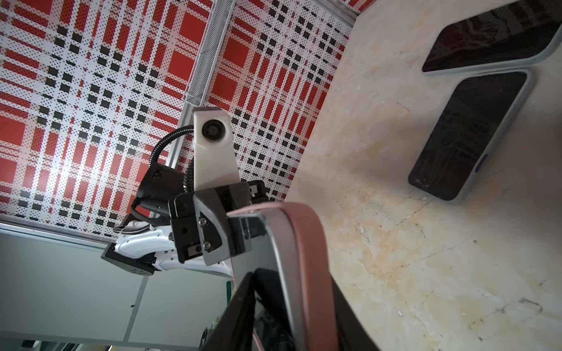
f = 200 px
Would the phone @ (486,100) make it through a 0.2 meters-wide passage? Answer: Yep.
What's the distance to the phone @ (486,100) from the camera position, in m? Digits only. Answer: 0.227
